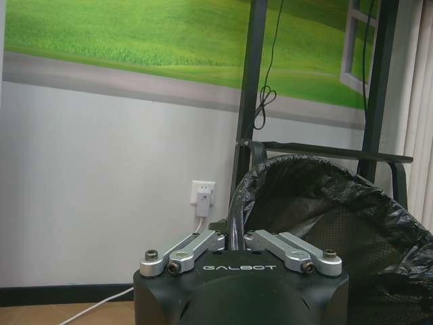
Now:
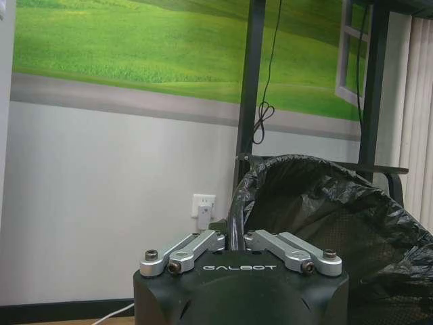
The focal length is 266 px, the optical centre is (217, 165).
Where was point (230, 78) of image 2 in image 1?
[232, 62]
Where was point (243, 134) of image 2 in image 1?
[244, 120]
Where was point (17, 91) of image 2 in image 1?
[11, 72]
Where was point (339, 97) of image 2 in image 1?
[344, 84]
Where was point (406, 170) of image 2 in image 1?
[411, 159]
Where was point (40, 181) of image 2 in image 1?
[37, 165]
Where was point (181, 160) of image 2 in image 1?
[180, 145]
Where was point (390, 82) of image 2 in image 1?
[397, 68]
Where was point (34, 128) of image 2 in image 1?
[31, 111]
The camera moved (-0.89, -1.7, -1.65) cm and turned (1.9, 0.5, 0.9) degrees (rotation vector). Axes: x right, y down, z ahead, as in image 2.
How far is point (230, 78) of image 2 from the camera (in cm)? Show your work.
In image 1: (232, 62)
Lens distortion: small
Without the rotation = (232, 62) rotated by (-1.9, -0.5, -0.9) degrees = (228, 72)
Shift in y = 72 - 78 = -6 px, too small to triangulate
Estimated depth ≈ 96.8 cm
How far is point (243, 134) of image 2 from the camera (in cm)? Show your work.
In image 1: (244, 120)
Lens distortion: small
Without the rotation = (244, 120) rotated by (-1.9, -0.5, -0.9) degrees = (241, 129)
Shift in y = 129 - 134 = -5 px, too small to triangulate
Estimated depth ≈ 84.6 cm
